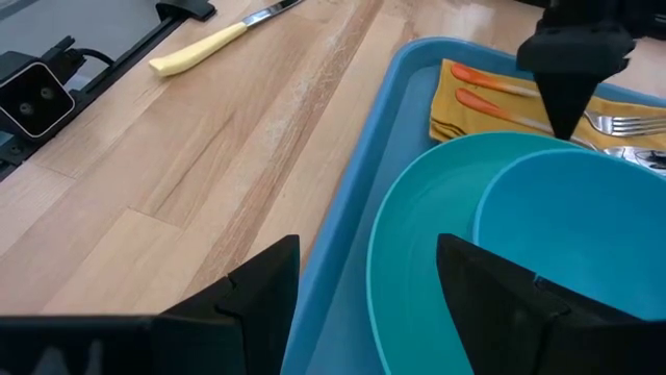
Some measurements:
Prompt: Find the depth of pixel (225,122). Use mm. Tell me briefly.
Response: Roughly 287 mm from the viewpoint.

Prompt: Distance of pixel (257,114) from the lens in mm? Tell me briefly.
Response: Its depth is about 296 mm.

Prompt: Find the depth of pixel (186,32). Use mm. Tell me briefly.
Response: Its depth is about 348 mm.

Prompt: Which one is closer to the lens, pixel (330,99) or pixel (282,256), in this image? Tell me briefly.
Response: Pixel (282,256) is closest.

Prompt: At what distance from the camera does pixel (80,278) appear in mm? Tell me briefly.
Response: Around 208 mm.

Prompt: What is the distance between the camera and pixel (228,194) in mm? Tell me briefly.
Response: Somewhere near 250 mm.

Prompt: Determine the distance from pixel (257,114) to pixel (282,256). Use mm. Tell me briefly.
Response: ~232 mm

